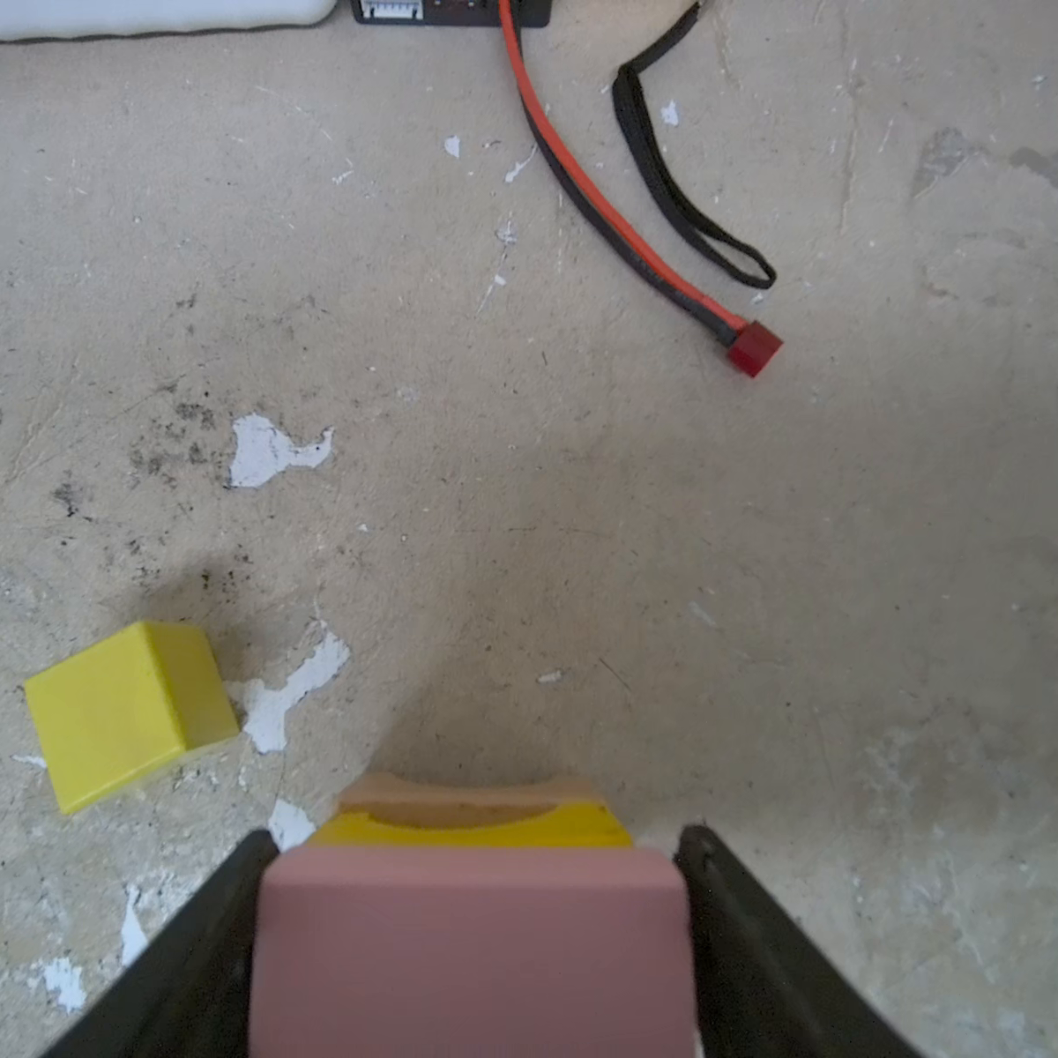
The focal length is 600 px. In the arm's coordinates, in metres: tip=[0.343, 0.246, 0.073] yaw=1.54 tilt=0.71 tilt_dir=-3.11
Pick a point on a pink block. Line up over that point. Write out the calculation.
Pink block: at (470, 953)
Spot straight below the gripper: (469, 864)
Gap right in the image ≈ 0.001 m
Gap up in the image ≈ -0.007 m
Image right, in the arm's axes = (cos(yaw), sin(yaw)) = (cos(1.54), sin(1.54)) = (0.031, 1.000)
Image up, in the arm's axes = (-sin(yaw), cos(yaw)) = (-1.000, 0.031)
Move = gap right · image right + gap up · image up = 0.001 · (0.031, 1.000) + (-0.007) · (-1.000, 0.031) = (0.007, 0.001) m
New position = tip + move = (0.343, 0.246) + (0.007, 0.001) = (0.350, 0.247) m
Distance to move = √(0.007² + 0.001²) = 0.007 m
Lined up already (within 0.02 m)? 0.007 < 0.02, so yes
